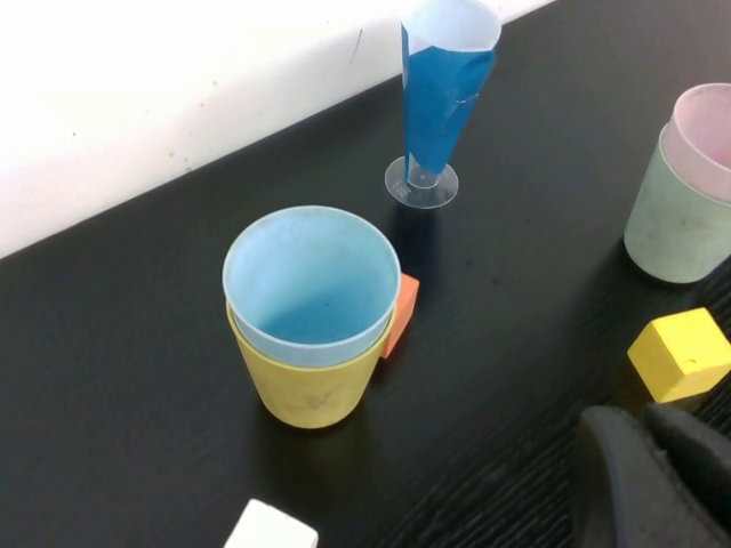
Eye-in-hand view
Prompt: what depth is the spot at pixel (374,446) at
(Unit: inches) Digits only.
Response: 15

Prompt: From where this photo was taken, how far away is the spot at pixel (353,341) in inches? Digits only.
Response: 11

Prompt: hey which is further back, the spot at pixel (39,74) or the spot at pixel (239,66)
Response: spot at pixel (239,66)

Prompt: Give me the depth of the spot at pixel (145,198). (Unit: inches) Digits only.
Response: 19

